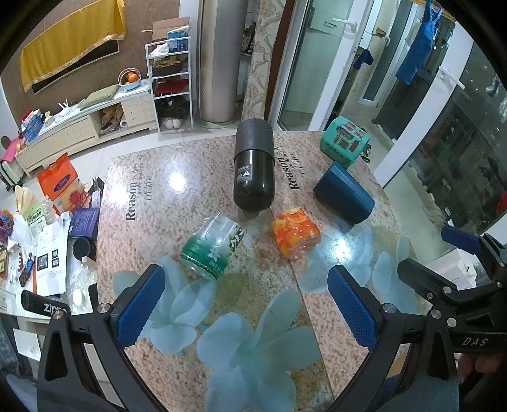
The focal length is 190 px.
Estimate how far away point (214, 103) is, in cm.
145.1
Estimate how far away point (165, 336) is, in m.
0.22
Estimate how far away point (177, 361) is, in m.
0.20
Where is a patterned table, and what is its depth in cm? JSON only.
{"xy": [190, 364], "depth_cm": 20.0}
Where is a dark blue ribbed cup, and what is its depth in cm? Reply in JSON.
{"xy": [344, 197], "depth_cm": 32.4}
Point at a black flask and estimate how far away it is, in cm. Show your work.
Pixel: (253, 168)
Opposite edges: (234, 165), (274, 165)
Span in pixels = 274 - 234 = 40 px
Physical span ≈ 6.7 cm
Depth = focal length × physical span / span in pixels = 190 × 6.7 / 40 = 31.8 cm
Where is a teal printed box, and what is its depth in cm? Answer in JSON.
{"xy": [344, 143], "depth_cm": 37.5}
